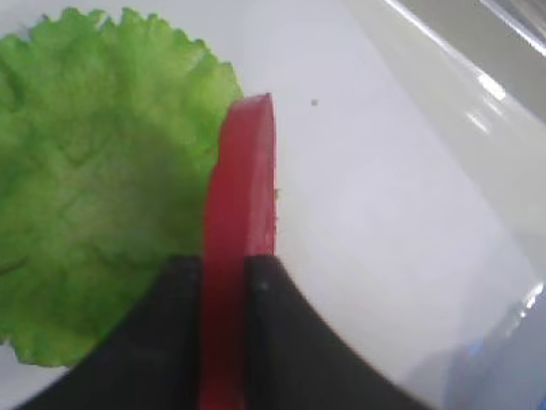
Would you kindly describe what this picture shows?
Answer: A dark gripper holds a thin red item over a white surface, beside a frilly green leaf that looks like lettuce.
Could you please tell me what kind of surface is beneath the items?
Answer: They are above a smooth, shiny white surface.
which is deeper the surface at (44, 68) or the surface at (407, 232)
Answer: The surface at (407, 232).
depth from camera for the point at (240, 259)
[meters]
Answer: 0.114 m.
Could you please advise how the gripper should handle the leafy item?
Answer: Gently, with a light grip
